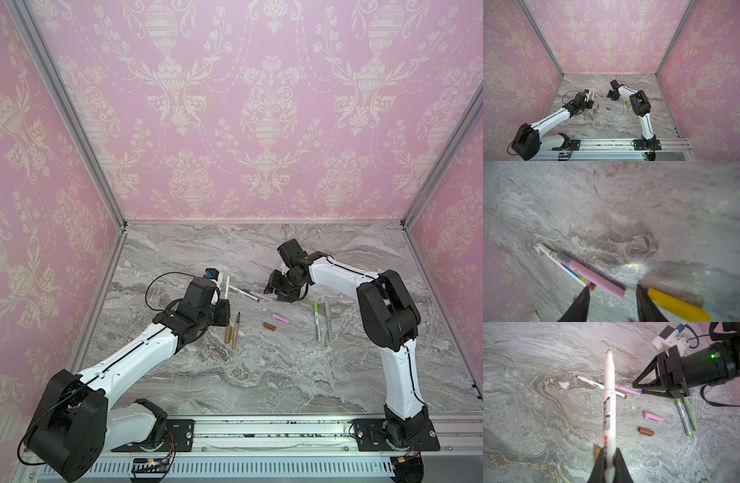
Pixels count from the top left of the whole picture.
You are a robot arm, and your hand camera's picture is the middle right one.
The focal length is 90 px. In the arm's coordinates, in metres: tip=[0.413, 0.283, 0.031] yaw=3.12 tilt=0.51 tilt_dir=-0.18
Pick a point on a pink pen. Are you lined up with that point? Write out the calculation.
Pink pen: pixel (596, 279)
Where the gripper would land: (617, 281)
Error right in the image ~ -0.023 m
Error up in the image ~ -0.001 m
Image right, in the arm's axes = (cos(yaw), sin(yaw)) = (cos(3.12), sin(3.12)) = (-1.000, 0.022)
Image up, in the arm's axes = (-sin(yaw), cos(yaw)) = (-0.022, -1.000)
Move = error right * image right + error up * image up = -0.023 * (-1.000, 0.022) + (-0.001) * (-0.022, -1.000) = (0.023, 0.000) m
New position = tip + move = (0.413, 0.283) + (0.023, 0.000) = (0.436, 0.283) m
Length of the move = sqrt(0.023**2 + 0.000**2) = 0.023 m
Lined up (within 0.02 m)? 0.023 >= 0.02, so no
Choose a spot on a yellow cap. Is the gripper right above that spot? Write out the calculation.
Yellow cap: pixel (678, 306)
Where the gripper would land: (617, 281)
Error right in the image ~ 0.058 m
Error up in the image ~ 0.007 m (as if seen from straight overhead; perspective puts the point's pixel below the landing spot)
Image right, in the arm's axes = (cos(yaw), sin(yaw)) = (cos(3.12), sin(3.12)) = (-1.000, 0.022)
Image up, in the arm's axes = (-sin(yaw), cos(yaw)) = (-0.022, -1.000)
Move = error right * image right + error up * image up = 0.058 * (-1.000, 0.022) + 0.007 * (-0.022, -1.000) = (-0.058, -0.006) m
New position = tip + move = (0.413, 0.283) + (-0.058, -0.006) = (0.355, 0.277) m
Length of the move = sqrt((-0.058)**2 + (-0.006)**2) = 0.058 m
Lined up (within 0.02 m)? 0.058 >= 0.02, so no
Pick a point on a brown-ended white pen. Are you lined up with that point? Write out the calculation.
Brown-ended white pen: pixel (572, 269)
Where the gripper would land: (617, 281)
Error right in the image ~ -0.061 m
Error up in the image ~ 0.002 m
Image right, in the arm's axes = (cos(yaw), sin(yaw)) = (cos(3.12), sin(3.12)) = (-1.000, 0.022)
Image up, in the arm's axes = (-sin(yaw), cos(yaw)) = (-0.022, -1.000)
Move = error right * image right + error up * image up = -0.061 * (-1.000, 0.022) + 0.002 * (-0.022, -1.000) = (0.061, -0.003) m
New position = tip + move = (0.413, 0.283) + (0.061, -0.003) = (0.474, 0.280) m
Length of the move = sqrt(0.061**2 + (-0.003)**2) = 0.061 m
Lined up (within 0.02 m)? 0.061 >= 0.02, so no
